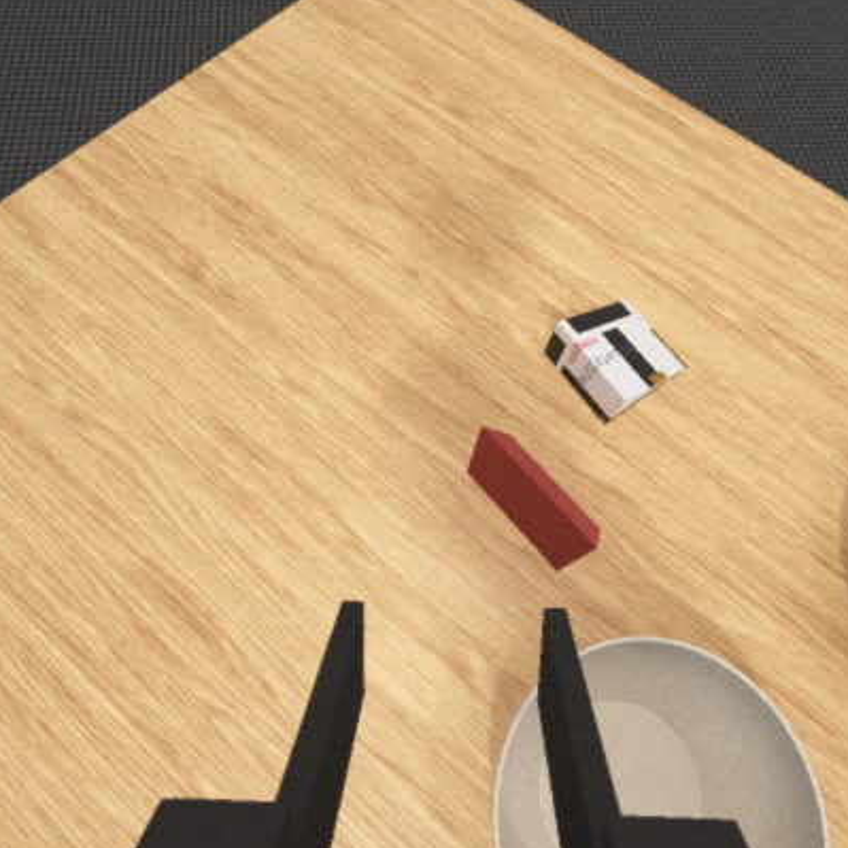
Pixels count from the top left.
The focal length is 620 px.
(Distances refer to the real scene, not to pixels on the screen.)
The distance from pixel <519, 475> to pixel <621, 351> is 124 millimeters.
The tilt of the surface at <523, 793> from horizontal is 42°.
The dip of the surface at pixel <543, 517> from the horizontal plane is 90°.
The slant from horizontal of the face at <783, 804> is 73°.
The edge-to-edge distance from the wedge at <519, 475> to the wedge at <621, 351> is 48 millimeters.
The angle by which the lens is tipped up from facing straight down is 20°.
